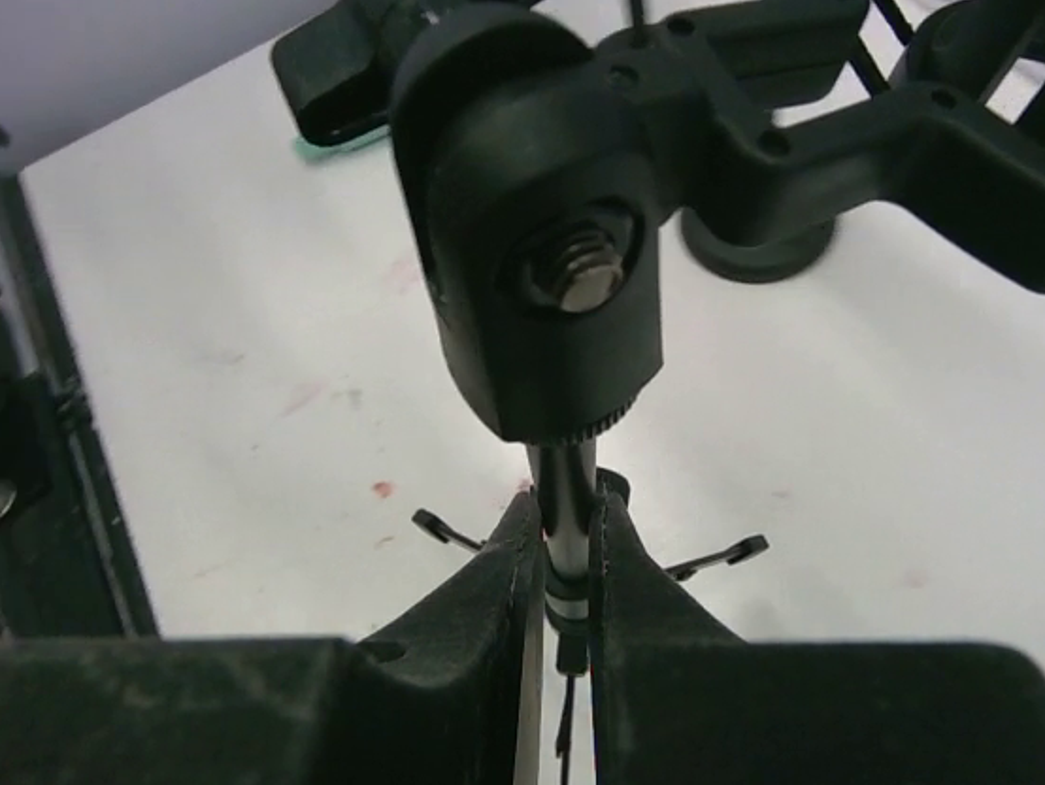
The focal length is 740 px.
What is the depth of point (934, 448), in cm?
42.9
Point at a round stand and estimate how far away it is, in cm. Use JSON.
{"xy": [776, 261], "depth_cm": 48.6}
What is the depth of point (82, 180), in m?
0.642
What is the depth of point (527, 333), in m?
0.102
